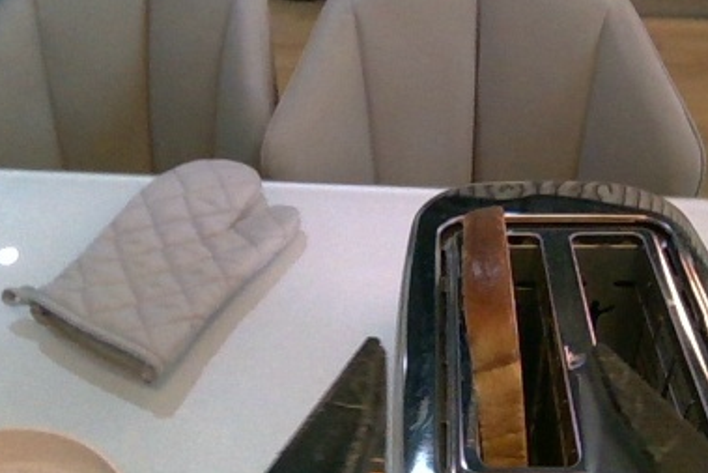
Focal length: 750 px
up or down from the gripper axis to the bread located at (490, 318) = down
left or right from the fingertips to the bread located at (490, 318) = right
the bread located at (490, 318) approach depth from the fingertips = 0.150 meters
